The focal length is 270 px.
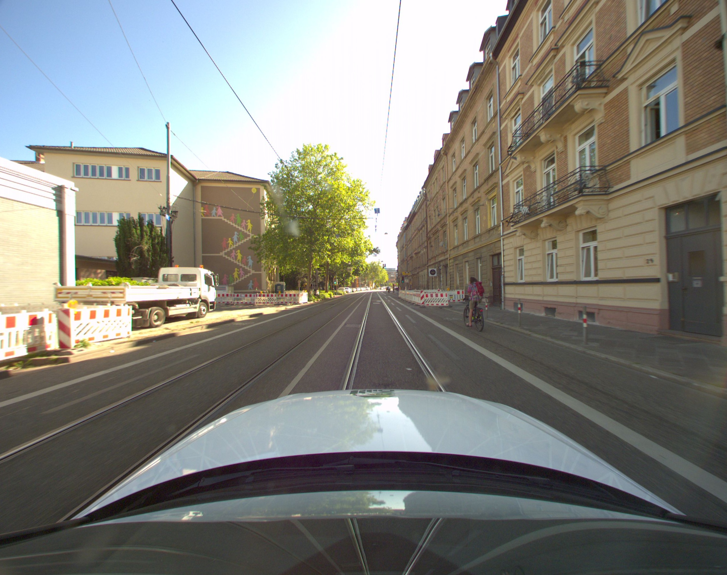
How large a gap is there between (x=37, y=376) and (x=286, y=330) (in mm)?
5648

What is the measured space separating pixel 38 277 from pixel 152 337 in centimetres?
582

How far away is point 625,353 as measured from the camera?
554 cm

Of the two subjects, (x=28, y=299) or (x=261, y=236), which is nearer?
(x=28, y=299)

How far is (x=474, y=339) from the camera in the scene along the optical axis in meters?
7.53

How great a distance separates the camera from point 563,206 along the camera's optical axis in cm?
949

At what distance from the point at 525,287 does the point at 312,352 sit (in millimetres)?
11855

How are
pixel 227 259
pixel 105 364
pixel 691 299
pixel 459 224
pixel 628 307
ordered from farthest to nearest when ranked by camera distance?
pixel 227 259, pixel 459 224, pixel 628 307, pixel 691 299, pixel 105 364

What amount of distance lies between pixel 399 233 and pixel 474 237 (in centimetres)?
5921

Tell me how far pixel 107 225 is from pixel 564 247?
1376 inches

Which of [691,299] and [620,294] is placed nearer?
[691,299]

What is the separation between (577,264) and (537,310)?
119 inches

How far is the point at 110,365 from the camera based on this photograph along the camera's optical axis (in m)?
5.72

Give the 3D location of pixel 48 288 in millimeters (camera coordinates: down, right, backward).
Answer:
(93, -12195, -10346)

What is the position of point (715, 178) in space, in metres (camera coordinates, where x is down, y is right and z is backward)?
(-2.35, 7.70, -6.04)

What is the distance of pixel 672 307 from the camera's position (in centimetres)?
717

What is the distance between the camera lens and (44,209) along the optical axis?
33.8 ft

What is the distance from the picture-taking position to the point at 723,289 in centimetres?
594

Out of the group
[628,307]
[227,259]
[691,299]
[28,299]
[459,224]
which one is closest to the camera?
[691,299]

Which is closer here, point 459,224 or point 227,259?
point 459,224

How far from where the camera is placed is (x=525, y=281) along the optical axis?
13575mm

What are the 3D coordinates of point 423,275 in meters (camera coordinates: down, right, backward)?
(-1.52, 8.39, -41.36)

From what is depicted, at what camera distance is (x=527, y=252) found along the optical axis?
13376 mm
